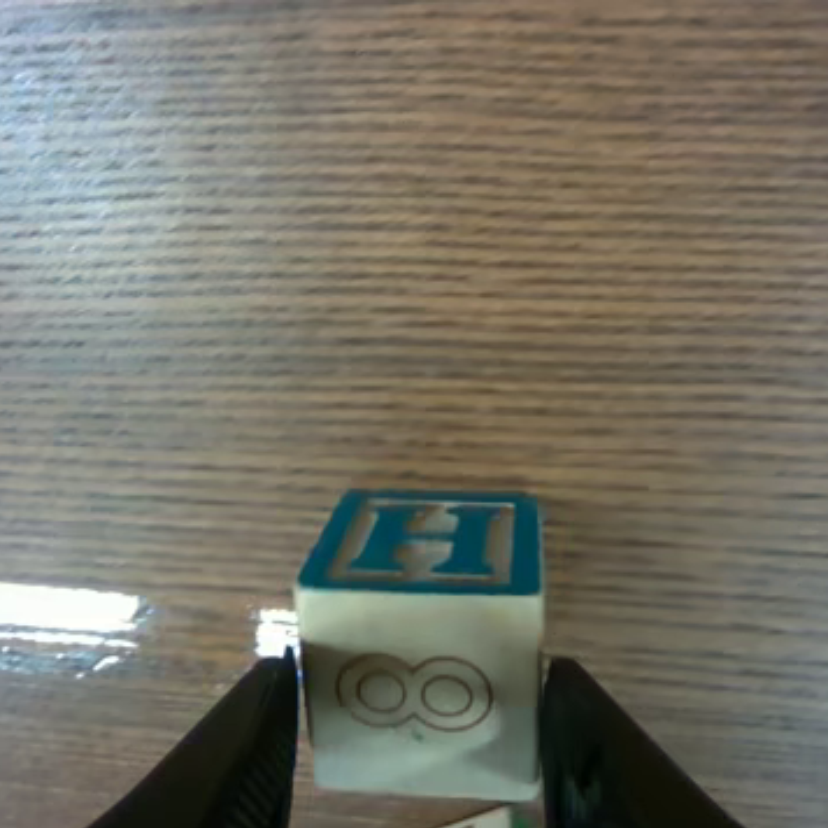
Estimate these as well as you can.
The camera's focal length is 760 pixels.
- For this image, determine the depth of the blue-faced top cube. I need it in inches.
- Around 4.0in.
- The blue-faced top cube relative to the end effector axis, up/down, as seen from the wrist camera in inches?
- About 0.6in up.
